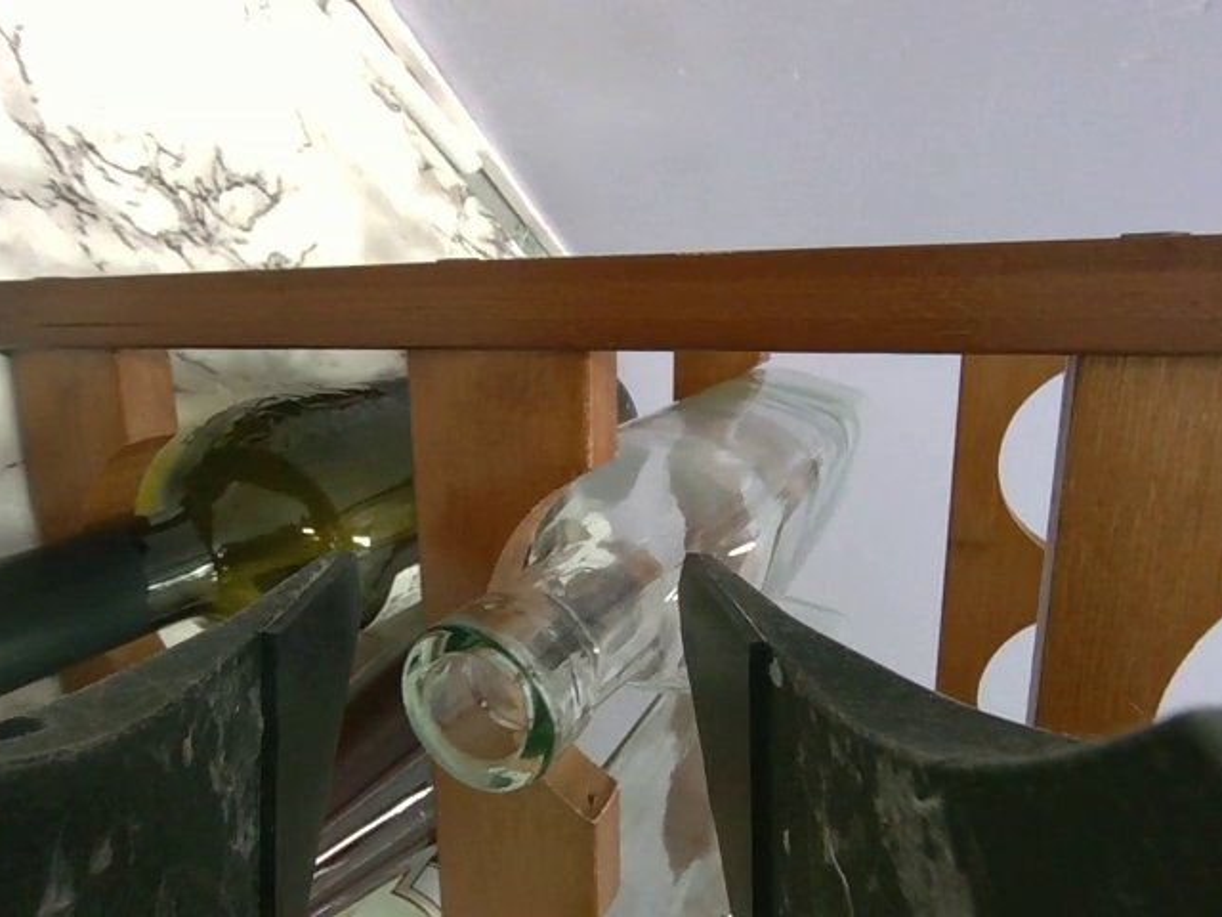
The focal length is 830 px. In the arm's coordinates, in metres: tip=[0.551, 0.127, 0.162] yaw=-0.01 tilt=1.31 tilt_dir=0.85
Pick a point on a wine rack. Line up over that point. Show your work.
Wine rack: pixel (1198, 323)
Where the gripper would land: (523, 569)
Gap right in the picture ~ -0.007 m (as if seen from straight overhead; perspective puts the point's pixel right of the landing spot)
Gap up in the picture ~ 0.038 m
Picture right, in the arm's axes = (cos(yaw), sin(yaw)) = (cos(-0.01), sin(-0.01)) = (1.000, -0.010)
Picture up, in the arm's axes = (-sin(yaw), cos(yaw)) = (0.010, 1.000)
Move = gap right * picture right + gap up * picture up = -0.007 * (1.000, -0.010) + 0.038 * (0.010, 1.000) = (-0.007, 0.038) m
New position = tip + move = (0.551, 0.127) + (-0.007, 0.038) = (0.544, 0.165) m
Length of the move = sqrt((-0.007)**2 + 0.038**2) = 0.039 m
Lined up to begin with (within 0.02 m)? 0.039 >= 0.02, so no
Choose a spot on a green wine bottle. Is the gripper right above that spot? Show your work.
Green wine bottle: pixel (275, 488)
Where the gripper would land: (523, 569)
Gap right in the picture ~ 0.036 m (as if seen from straight overhead; perspective puts the point's pixel left of the landing spot)
Gap up in the picture ~ 0.010 m
Picture right, in the arm's axes = (cos(yaw), sin(yaw)) = (cos(-0.01), sin(-0.01)) = (1.000, -0.010)
Picture up, in the arm's axes = (-sin(yaw), cos(yaw)) = (0.010, 1.000)
Move = gap right * picture right + gap up * picture up = 0.036 * (1.000, -0.010) + 0.010 * (0.010, 1.000) = (0.036, 0.010) m
New position = tip + move = (0.551, 0.127) + (0.036, 0.010) = (0.587, 0.137) m
Length of the move = sqrt(0.036**2 + 0.010**2) = 0.037 m
Lined up (within 0.02 m)? 0.037 >= 0.02, so no
